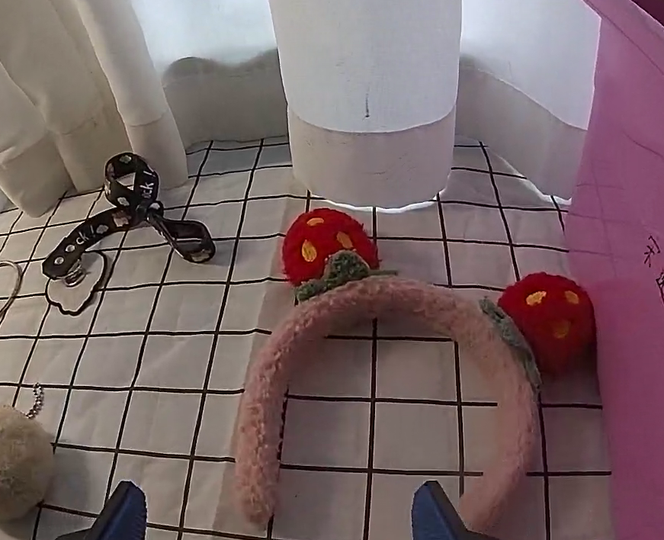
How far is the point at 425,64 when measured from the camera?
0.248 metres

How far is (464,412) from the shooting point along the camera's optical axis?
226 millimetres

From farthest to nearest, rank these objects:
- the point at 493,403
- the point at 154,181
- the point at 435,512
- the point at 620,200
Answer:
the point at 154,181 → the point at 493,403 → the point at 620,200 → the point at 435,512

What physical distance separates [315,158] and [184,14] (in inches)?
6.00

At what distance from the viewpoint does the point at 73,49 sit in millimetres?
282

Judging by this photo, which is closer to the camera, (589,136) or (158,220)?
(589,136)

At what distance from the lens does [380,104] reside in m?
0.260

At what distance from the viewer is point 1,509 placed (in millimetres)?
174

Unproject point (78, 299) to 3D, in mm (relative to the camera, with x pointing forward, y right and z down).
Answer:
(290, -173, 14)

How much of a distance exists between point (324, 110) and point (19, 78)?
0.235m

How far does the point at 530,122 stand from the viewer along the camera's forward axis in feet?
1.014

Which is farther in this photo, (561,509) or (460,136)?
(460,136)

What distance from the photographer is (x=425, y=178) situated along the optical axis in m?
0.310

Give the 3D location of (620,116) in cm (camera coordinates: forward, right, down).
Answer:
(17.9, 13.2, -7.8)

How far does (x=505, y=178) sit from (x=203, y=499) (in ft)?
0.994

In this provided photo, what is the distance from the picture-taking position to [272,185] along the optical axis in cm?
34.1

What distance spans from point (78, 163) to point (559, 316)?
369mm
